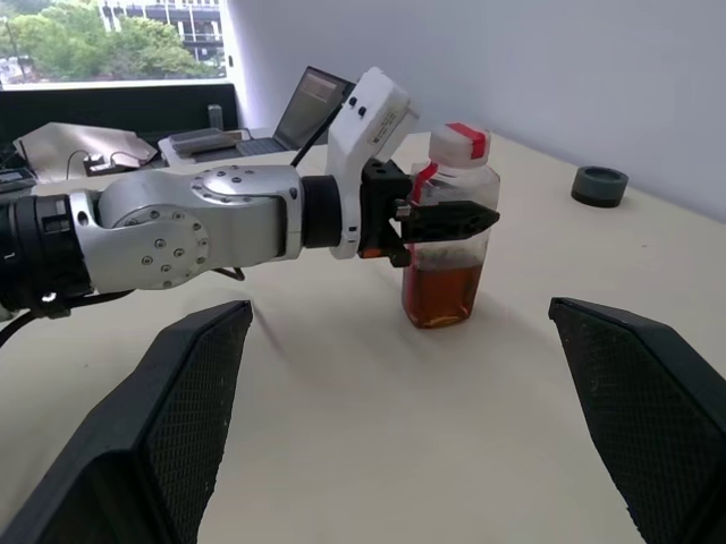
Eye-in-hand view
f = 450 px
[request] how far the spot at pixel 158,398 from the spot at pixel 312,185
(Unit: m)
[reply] 0.236
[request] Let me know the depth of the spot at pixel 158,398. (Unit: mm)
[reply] 62
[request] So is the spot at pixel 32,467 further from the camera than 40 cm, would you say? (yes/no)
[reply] no
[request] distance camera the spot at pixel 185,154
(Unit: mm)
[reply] 1226
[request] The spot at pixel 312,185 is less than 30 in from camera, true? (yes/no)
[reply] yes
